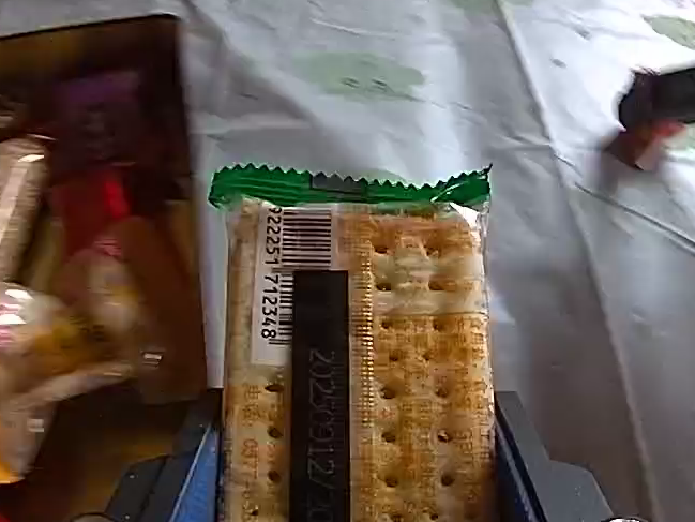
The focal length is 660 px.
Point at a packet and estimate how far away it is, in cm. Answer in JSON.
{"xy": [358, 507], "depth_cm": 9.9}
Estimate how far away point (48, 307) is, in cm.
20.1
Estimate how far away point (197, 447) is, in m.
0.10
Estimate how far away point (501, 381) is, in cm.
22.6
